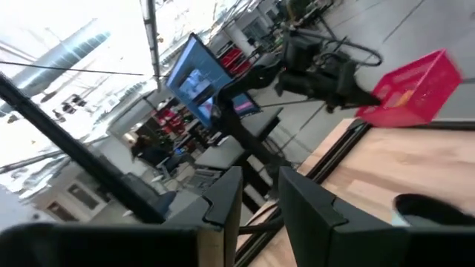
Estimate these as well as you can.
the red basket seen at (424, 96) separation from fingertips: 398 millimetres.
